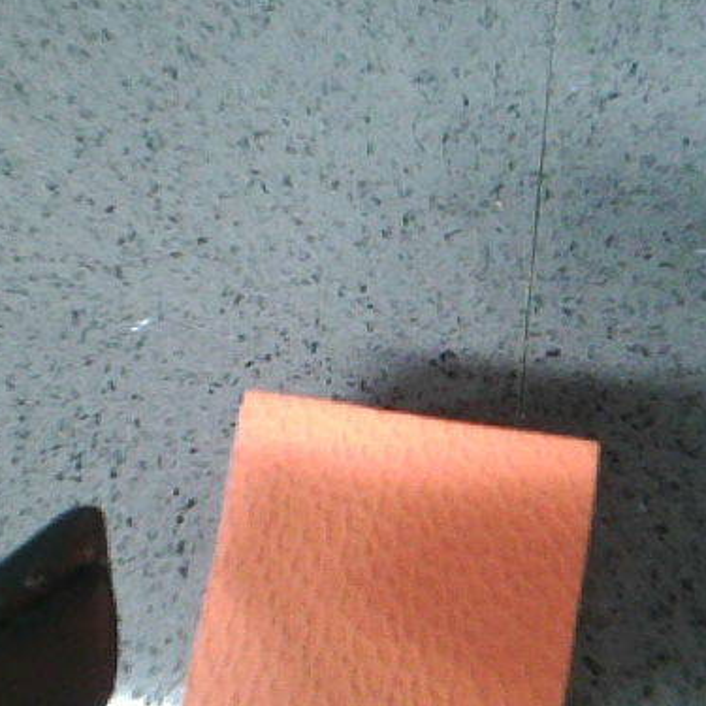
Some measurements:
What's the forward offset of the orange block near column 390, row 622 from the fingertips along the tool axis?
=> 0.022 m
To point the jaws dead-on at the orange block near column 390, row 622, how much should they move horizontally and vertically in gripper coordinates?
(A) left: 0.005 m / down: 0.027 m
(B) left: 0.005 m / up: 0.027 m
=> (A)
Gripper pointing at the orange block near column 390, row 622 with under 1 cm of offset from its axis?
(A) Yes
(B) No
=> (B)
